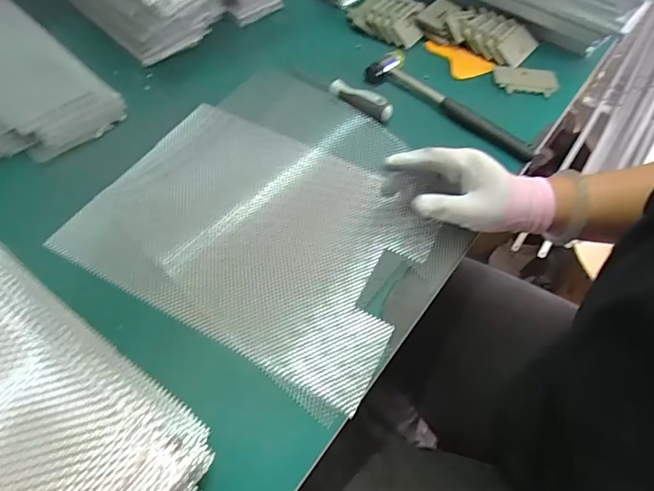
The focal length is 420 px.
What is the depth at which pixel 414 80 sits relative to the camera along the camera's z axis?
1.861ft

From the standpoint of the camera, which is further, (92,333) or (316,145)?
(316,145)

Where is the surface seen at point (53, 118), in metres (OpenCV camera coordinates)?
(-0.289, -0.134, 0.443)

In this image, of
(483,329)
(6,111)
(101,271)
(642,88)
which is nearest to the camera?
(101,271)

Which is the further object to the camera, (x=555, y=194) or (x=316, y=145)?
(x=316, y=145)

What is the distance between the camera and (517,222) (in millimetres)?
404

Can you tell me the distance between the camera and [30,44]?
0.477 m

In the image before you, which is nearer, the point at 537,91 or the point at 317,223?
the point at 317,223

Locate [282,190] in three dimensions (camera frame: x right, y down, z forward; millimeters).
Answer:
(-49, -60, 464)

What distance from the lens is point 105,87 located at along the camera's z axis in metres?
0.471

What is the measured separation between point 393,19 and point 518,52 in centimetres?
19.1

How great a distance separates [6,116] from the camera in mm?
435

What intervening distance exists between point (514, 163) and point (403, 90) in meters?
0.170

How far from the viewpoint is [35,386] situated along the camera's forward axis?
32.5cm

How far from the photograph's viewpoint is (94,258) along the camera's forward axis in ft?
1.341

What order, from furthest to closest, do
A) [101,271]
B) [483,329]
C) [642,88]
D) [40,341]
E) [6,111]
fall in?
[642,88], [483,329], [6,111], [101,271], [40,341]

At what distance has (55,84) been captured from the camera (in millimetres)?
456

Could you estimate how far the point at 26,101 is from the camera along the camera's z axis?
0.442 m

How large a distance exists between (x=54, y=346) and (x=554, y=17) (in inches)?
28.57

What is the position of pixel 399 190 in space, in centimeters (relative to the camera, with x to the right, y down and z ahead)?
(7.6, -5.8, 44.0)

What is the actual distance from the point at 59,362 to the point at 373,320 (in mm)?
262

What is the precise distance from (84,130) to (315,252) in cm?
29.3

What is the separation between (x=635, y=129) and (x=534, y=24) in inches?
15.22
